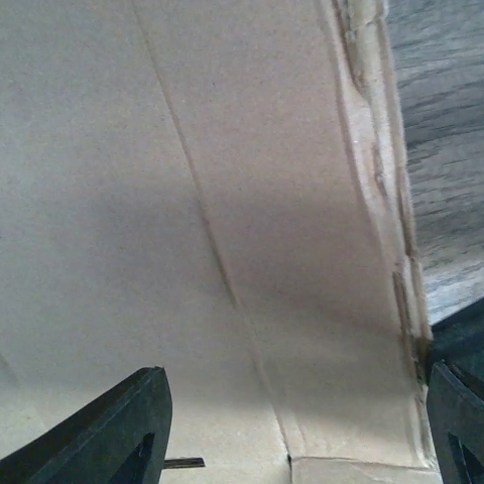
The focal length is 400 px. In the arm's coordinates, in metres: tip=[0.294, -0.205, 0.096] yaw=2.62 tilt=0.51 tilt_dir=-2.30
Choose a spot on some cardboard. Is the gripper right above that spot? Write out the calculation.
Cardboard: pixel (113, 173)
Going straight down, the gripper lands at: (278, 334)
Offset right in the image ≈ -0.071 m
Offset up in the image ≈ 0.071 m
Image right, in the arm's axes = (cos(yaw), sin(yaw)) = (cos(2.62), sin(2.62)) = (-0.867, 0.498)
Image up, in the arm's axes = (-sin(yaw), cos(yaw)) = (-0.498, -0.867)
Move = offset right × image right + offset up × image up = -0.071 × (-0.867, 0.498) + 0.071 × (-0.498, -0.867) = (0.026, -0.097) m
Target = tip + move = (0.294, -0.205) + (0.026, -0.097) = (0.320, -0.302) m
Length of the move = √(0.026² + (-0.097)²) = 0.100 m
Lined up (within 0.02 m)? 0.100 ≥ 0.02, so no
